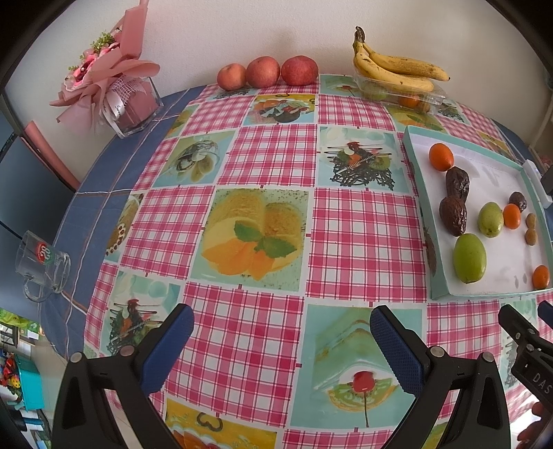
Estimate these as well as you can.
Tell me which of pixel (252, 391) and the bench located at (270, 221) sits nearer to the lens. pixel (252, 391)
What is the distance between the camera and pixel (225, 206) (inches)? ~9.6 inches
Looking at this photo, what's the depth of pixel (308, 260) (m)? ~0.204 metres
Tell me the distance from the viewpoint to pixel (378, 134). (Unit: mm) ~264 millimetres
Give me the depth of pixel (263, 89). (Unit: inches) ~14.9 inches
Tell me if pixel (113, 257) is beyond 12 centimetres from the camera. yes
